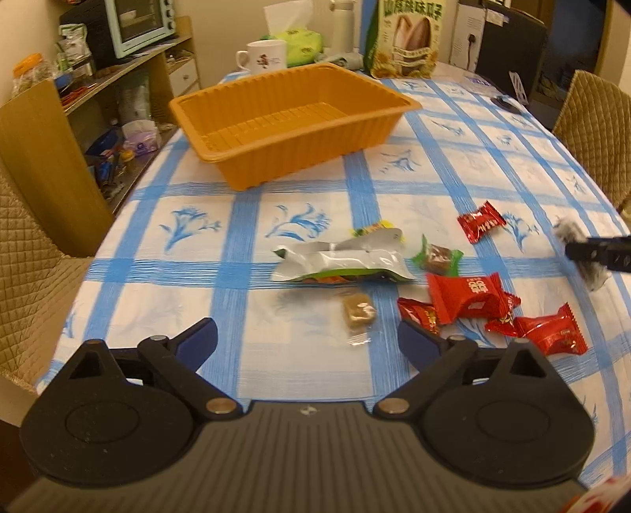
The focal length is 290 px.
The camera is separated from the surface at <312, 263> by 216 mm.
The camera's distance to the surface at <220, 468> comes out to 40 mm.
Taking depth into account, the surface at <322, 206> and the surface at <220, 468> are 263 mm apart.
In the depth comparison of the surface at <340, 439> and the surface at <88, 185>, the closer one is the surface at <340, 439>.
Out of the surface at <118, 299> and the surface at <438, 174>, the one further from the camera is the surface at <438, 174>.
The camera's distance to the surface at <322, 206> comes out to 288 mm.
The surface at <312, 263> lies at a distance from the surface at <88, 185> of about 770 mm.
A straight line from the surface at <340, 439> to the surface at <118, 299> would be 244 mm long.
